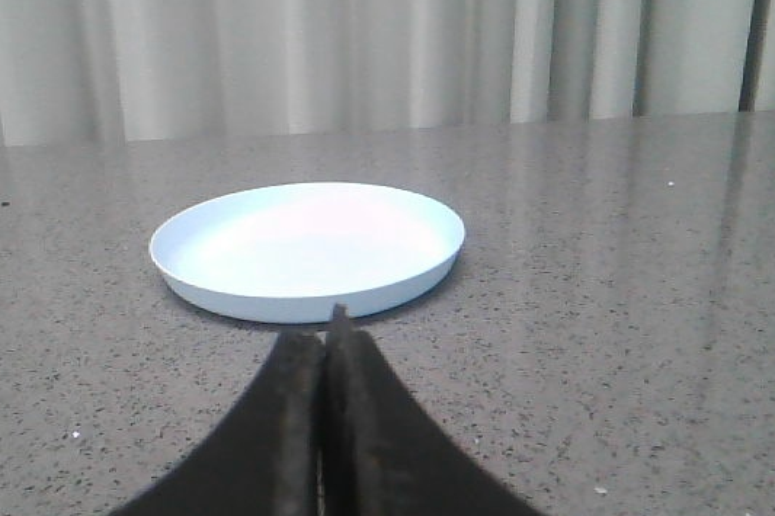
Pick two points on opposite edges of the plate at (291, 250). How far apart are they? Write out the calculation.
True size ≈ 17.4 cm
Opposite edges: (155, 263), (461, 242)
Apparent size = sqrt((461 - 155)^2 + (263 - 242)^2) = 307 px
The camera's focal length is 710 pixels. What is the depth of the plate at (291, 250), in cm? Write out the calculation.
Distance from the camera = focal length * true size / apparent size = 710 * 17.4 / 307 = 40.2 cm
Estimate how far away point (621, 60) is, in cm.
75.7
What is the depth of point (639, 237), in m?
0.44
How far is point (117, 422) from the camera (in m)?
0.29
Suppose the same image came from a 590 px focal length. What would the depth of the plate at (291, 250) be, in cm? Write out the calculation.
Distance from the camera = focal length * true size / apparent size = 590 * 17.4 / 307 = 33.4 cm
